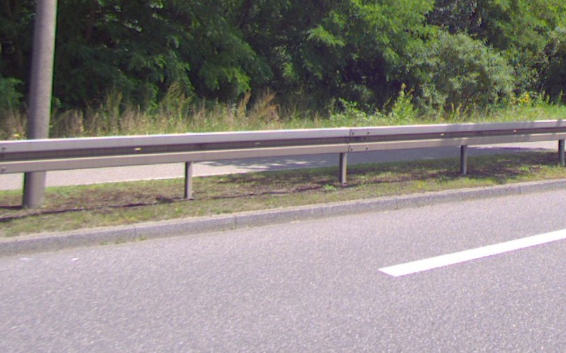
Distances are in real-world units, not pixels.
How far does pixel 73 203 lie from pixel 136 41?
8.41 metres

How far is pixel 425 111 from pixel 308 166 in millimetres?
8338

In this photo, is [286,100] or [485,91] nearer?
[286,100]

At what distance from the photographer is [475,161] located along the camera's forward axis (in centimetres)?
1090

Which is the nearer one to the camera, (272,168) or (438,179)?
(438,179)

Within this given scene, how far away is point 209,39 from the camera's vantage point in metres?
16.2

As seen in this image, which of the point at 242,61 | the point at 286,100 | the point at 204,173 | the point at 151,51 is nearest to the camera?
the point at 204,173

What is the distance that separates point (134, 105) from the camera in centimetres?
1482

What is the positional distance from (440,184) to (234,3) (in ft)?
45.2

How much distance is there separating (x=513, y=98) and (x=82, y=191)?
13.7m

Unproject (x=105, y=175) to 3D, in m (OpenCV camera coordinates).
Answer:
(-2.32, -0.04, 9.97)

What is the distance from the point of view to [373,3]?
17642 millimetres

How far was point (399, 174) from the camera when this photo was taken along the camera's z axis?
963cm

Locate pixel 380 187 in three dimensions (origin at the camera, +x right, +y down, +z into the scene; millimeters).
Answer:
(1214, 142, 8682)

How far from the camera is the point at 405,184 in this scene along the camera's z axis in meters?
8.92

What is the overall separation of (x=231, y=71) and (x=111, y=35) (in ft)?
8.76

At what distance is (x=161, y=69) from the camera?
50.1ft

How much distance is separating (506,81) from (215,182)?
11.5 metres

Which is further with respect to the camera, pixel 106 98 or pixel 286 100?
pixel 286 100

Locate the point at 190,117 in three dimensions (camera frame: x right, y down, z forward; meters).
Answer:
(-1.88, -1.21, 15.10)

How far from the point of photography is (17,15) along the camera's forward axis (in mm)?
16106

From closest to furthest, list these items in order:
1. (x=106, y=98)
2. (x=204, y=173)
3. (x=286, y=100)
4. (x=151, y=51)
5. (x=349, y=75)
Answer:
(x=204, y=173) → (x=106, y=98) → (x=151, y=51) → (x=286, y=100) → (x=349, y=75)

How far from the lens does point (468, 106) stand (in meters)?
18.7
